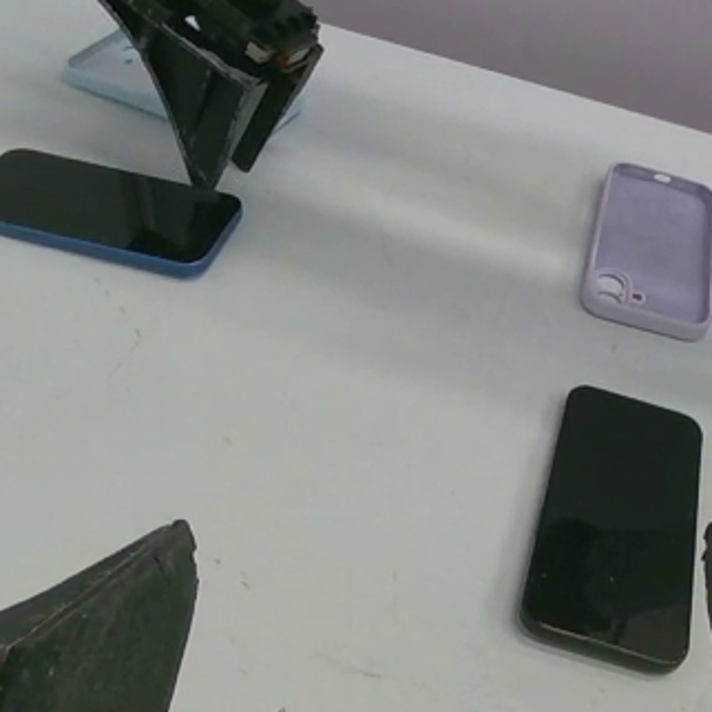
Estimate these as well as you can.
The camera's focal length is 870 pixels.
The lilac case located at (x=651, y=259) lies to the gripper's right.
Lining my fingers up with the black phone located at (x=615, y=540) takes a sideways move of 7 centimeters to the right.
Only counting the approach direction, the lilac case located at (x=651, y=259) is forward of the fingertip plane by 33 centimeters.
